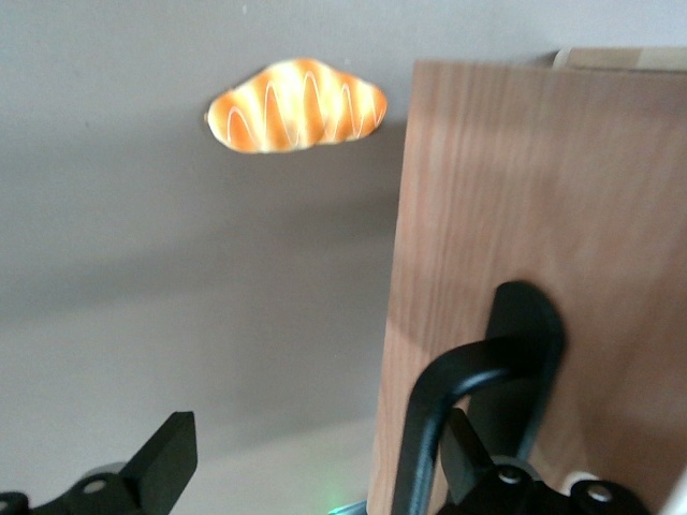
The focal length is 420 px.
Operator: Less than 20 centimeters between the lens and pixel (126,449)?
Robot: no
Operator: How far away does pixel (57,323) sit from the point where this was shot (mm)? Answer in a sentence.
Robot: The estimated depth of pixel (57,323) from the camera is 343 millimeters.
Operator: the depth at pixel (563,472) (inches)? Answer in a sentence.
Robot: The distance between the lens and pixel (563,472) is 5.3 inches.
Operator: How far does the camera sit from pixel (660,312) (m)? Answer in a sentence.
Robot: From the lens, pixel (660,312) is about 0.100 meters away.
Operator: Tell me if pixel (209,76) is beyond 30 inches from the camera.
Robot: no
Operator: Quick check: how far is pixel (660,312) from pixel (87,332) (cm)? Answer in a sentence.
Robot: From pixel (660,312) to pixel (87,332) it is 39.4 centimeters.
